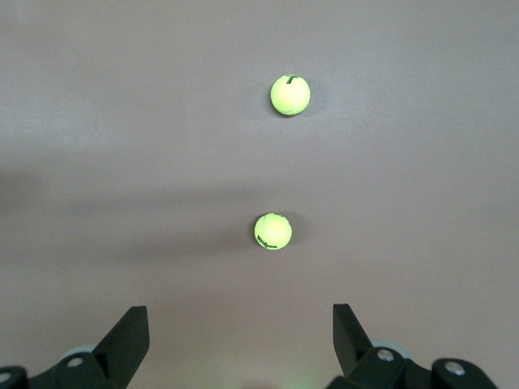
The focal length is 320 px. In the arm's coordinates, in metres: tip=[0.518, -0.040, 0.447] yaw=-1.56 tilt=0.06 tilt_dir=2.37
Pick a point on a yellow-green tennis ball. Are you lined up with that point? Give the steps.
Yellow-green tennis ball: pixel (272, 230)
Spot straight below the gripper: (263, 189)
Error right in the picture ≈ 0.017 m
Error up in the picture ≈ -0.066 m
Picture right, in the arm's axes = (cos(yaw), sin(yaw)) = (cos(-1.56), sin(-1.56)) = (0.011, -1.000)
Picture up, in the arm's axes = (-sin(yaw), cos(yaw)) = (1.000, 0.011)
Move = error right × picture right + error up × picture up = 0.017 × (0.011, -1.000) + (-0.066) × (1.000, 0.011) = (-0.066, -0.018) m
New position = tip + move = (0.518, -0.040) + (-0.066, -0.018) = (0.452, -0.058) m
Length of the move = √((-0.066)² + (-0.018)²) = 0.068 m
Lined up (within 0.02 m)? 0.068 ≥ 0.02, so no
